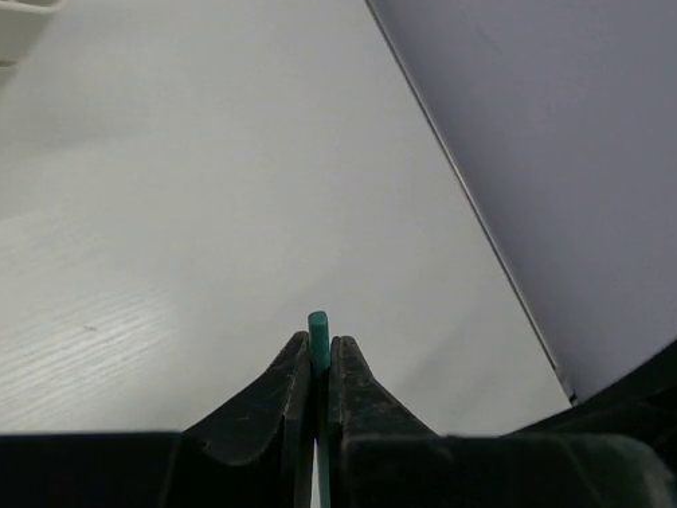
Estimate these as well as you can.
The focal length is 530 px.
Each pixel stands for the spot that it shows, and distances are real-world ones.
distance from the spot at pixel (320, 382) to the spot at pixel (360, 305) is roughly 317 millimetres
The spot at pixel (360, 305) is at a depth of 438 millimetres.
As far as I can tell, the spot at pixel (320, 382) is 122 millimetres from the camera.
